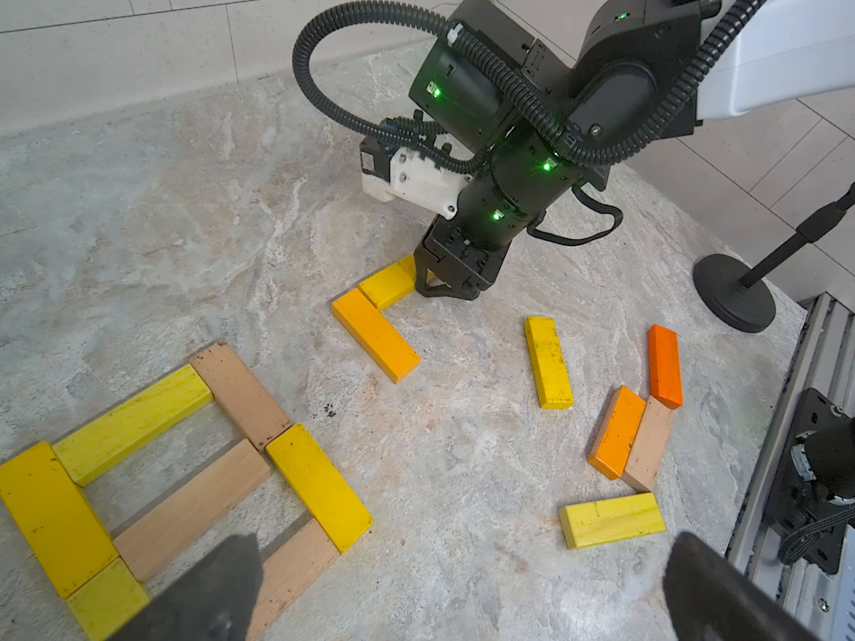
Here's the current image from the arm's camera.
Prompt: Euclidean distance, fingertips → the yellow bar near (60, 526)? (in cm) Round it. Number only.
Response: 30

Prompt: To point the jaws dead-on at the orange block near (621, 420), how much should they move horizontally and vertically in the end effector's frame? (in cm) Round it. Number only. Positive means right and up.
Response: (15, -19)

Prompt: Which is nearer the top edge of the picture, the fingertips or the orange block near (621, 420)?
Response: the orange block near (621, 420)

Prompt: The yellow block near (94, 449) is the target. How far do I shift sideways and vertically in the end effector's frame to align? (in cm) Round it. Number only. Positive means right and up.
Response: (-24, -12)

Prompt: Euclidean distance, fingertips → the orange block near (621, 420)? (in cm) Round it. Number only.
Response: 35

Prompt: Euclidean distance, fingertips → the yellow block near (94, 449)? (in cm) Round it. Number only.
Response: 30

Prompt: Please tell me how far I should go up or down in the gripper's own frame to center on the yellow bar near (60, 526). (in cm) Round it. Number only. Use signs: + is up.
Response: -14

